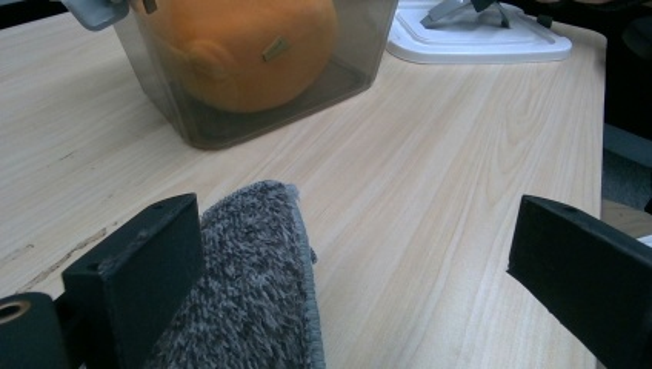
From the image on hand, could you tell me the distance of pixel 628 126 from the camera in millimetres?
1153

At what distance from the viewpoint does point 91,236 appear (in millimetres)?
197

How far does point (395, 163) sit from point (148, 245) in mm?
212

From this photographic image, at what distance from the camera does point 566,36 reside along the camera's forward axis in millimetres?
456

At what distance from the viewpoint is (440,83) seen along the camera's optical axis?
1.135 feet

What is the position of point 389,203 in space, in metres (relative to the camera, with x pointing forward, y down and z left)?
(0.229, 0.013, -0.044)

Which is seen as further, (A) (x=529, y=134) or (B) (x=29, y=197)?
(A) (x=529, y=134)

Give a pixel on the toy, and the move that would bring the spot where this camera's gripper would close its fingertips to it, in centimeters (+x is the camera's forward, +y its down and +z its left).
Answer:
(246, 46), offset (10.1, -9.6, 6.1)

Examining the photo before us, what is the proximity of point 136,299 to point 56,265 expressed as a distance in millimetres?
166

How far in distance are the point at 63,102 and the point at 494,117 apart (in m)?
0.385

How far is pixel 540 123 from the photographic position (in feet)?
1.006

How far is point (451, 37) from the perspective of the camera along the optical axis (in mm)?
393

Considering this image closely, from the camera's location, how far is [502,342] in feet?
0.558

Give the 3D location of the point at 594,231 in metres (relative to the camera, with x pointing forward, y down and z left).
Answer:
(0.066, 0.009, -0.053)

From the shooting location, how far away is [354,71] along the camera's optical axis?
0.978 ft

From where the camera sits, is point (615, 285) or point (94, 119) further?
point (94, 119)

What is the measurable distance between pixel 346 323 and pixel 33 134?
10.83 inches

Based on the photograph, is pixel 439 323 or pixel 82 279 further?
pixel 439 323

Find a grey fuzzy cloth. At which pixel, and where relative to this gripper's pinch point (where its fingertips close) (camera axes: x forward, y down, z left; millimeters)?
[246,283], offset (10, 29, 39)
